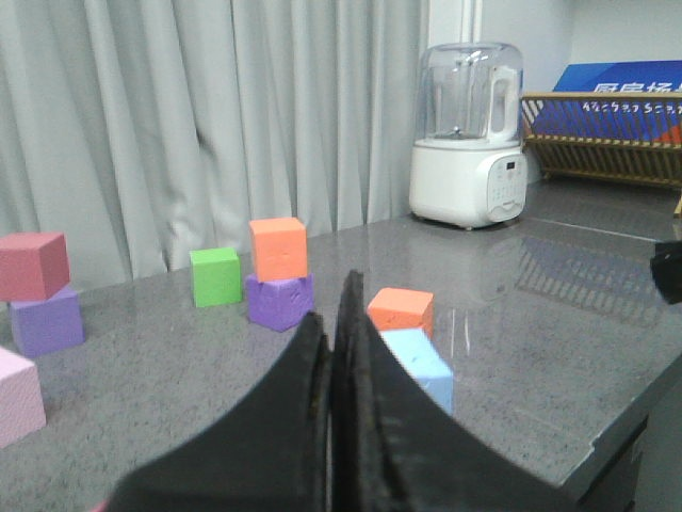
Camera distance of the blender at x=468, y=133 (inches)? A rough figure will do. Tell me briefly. Measured from the camera, the blender at x=468, y=133 is 42in away.
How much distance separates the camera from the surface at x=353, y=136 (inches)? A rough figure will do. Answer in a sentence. Seen from the camera, the surface at x=353, y=136 lies at a depth of 41in.
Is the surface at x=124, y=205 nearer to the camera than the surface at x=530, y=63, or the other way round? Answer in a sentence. Comparing the surface at x=530, y=63 and the surface at x=124, y=205, the smaller distance from the camera belongs to the surface at x=124, y=205.
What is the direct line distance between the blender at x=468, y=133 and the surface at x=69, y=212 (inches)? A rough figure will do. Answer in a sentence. The surface at x=69, y=212 lies at a distance from the blender at x=468, y=133 of about 29in.
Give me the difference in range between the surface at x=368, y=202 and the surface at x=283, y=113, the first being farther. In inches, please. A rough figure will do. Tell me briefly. Depth-wise, the surface at x=368, y=202 exceeds the surface at x=283, y=113 by 7in.
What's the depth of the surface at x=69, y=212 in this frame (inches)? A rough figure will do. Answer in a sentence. The distance between the lens and the surface at x=69, y=212 is 28in.
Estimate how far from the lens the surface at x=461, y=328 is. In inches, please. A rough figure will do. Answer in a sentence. In camera coordinates, the surface at x=461, y=328 has a depth of 25in.
